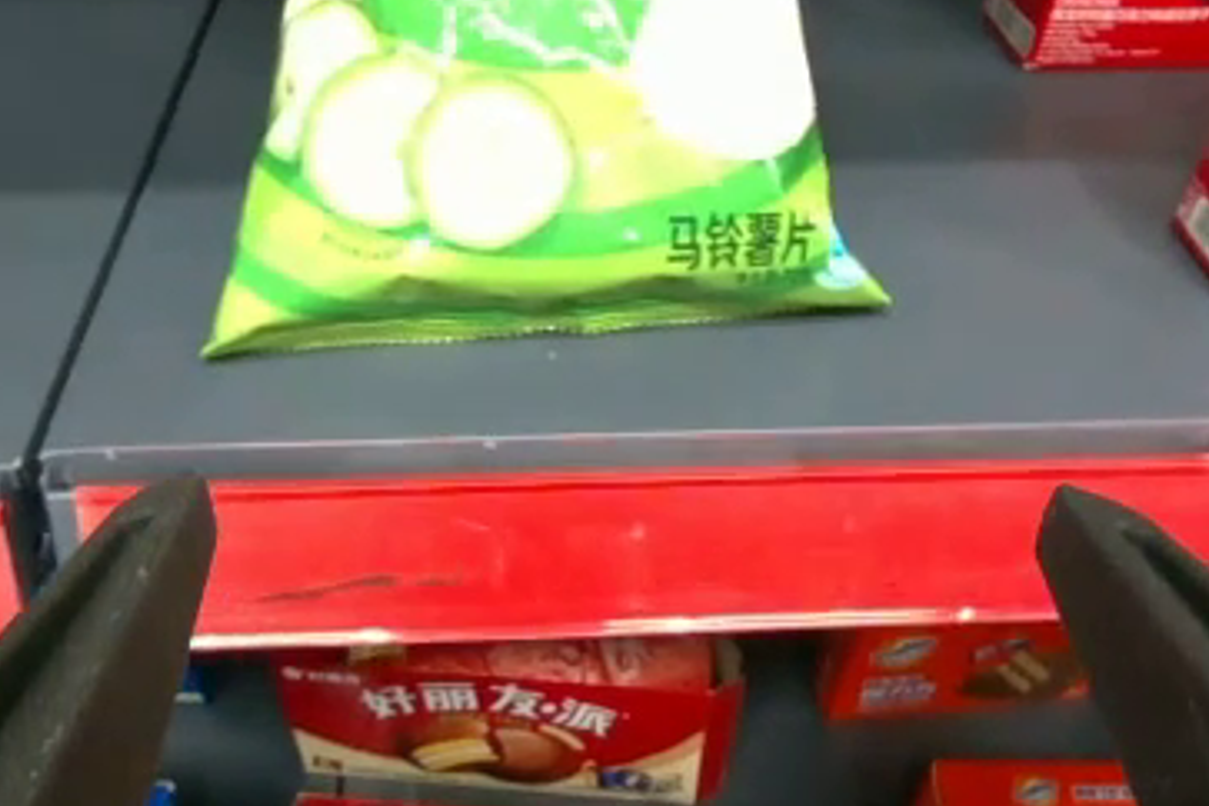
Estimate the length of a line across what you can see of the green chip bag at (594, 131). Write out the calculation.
Actual span ≈ 13.2 cm
Opposite edges: (265, 151), (814, 118)
Span in the image = √((814 − 265)² + (151 − 118)²) = 550 px
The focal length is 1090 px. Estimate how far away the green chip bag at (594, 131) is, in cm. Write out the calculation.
Distance from the camera = focal length × actual span ÷ span in the image = 1090 × 13.2 ÷ 550 = 26.2 cm
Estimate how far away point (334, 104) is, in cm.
25.5
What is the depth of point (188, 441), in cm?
26.1
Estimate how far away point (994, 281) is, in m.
0.303
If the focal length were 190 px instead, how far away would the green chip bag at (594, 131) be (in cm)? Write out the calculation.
Distance from the camera = focal length × actual span ÷ span in the image = 190 × 13.2 ÷ 550 = 4.6 cm
